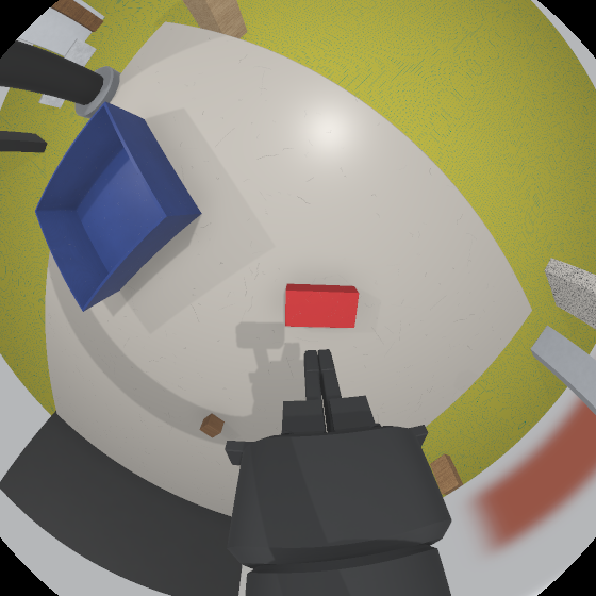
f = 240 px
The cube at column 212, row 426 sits 348 millimetres from the camera.
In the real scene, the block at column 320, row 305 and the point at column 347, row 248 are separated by 74 millimetres, point to point.
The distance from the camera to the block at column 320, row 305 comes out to 267 millimetres.
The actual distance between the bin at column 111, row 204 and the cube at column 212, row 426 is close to 383 millimetres.
